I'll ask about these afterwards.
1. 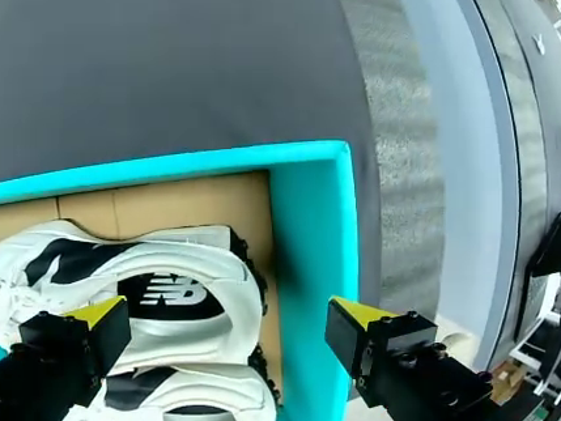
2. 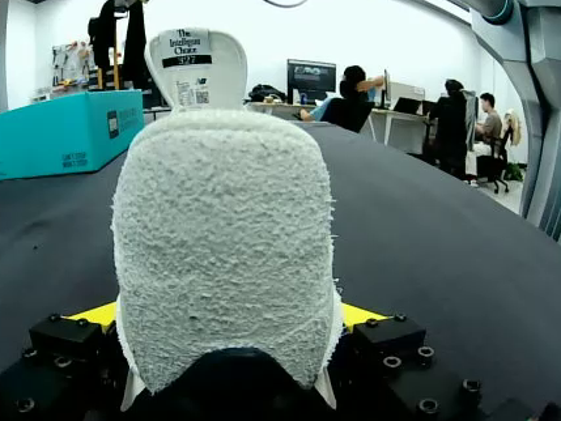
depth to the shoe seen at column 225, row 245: 0.055 m
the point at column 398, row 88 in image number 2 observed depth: 3.169 m
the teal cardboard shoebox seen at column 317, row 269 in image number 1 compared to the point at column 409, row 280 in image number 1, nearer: The teal cardboard shoebox seen at column 317, row 269 in image number 1
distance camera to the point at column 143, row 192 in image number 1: 0.225 m
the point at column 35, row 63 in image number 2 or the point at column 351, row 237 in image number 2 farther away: The point at column 35, row 63 in image number 2
